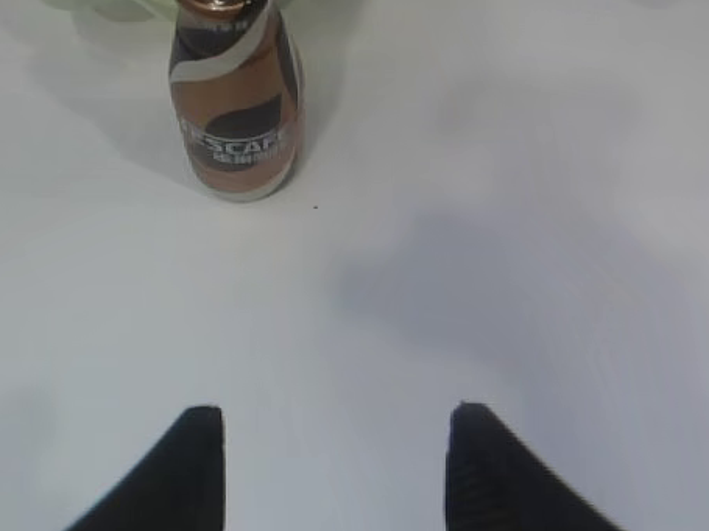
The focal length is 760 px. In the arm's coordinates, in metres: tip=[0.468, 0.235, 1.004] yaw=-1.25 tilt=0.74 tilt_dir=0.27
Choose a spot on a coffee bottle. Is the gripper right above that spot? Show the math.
Coffee bottle: at (234, 58)
Spot straight below the gripper: (303, 522)
Gap right in the image ≈ -0.031 m
Gap up in the image ≈ 0.158 m
Image right, in the arm's axes = (cos(yaw), sin(yaw)) = (cos(-1.25), sin(-1.25)) = (0.315, -0.949)
Image up, in the arm's axes = (-sin(yaw), cos(yaw)) = (0.949, 0.315)
Move = gap right · image right + gap up · image up = -0.031 · (0.315, -0.949) + 0.158 · (0.949, 0.315) = (0.140, 0.079) m
New position = tip + move = (0.468, 0.235) + (0.140, 0.079) = (0.608, 0.314) m
Length of the move = √(0.140² + 0.079²) = 0.161 m
Lined up (within 0.02 m)? 0.161 ≥ 0.02, so no
